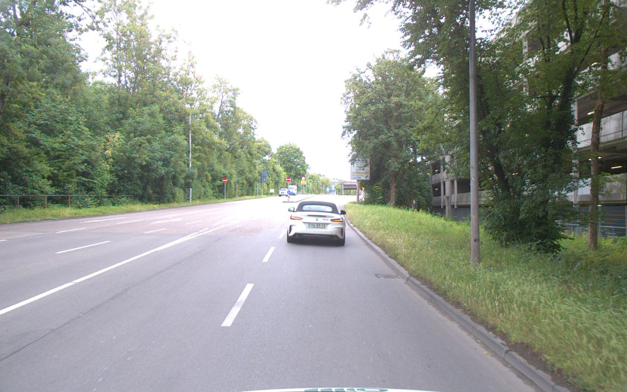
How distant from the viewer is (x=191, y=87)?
50.4m

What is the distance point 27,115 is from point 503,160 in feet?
79.9

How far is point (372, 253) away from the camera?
14.7 meters

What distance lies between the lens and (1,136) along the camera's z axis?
23603 mm

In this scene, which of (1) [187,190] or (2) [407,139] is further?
(1) [187,190]

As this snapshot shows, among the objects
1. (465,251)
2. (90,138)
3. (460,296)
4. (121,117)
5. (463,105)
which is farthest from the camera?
(121,117)

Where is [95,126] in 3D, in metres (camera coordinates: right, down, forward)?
(-15.48, -4.39, 36.53)

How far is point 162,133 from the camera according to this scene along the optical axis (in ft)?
136

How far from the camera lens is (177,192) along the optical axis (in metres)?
46.8

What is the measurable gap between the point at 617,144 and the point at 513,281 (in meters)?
24.3

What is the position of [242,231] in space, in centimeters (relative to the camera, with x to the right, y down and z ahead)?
(-297, 143, 2069)

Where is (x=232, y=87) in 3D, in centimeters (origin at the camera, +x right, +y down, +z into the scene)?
(-1221, -1429, 7473)

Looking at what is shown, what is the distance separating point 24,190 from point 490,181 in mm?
22027

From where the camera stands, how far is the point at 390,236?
58.1 ft

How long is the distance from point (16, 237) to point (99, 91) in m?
29.8

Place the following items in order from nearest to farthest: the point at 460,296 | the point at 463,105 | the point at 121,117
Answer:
the point at 460,296, the point at 463,105, the point at 121,117

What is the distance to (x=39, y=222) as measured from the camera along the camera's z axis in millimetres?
23266

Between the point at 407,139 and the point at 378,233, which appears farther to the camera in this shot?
the point at 407,139

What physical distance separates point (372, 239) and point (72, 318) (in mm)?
12353

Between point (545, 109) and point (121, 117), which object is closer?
point (545, 109)

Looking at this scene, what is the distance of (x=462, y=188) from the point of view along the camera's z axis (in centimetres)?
6252

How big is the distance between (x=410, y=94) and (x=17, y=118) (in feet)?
105

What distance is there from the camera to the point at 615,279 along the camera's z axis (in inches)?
321
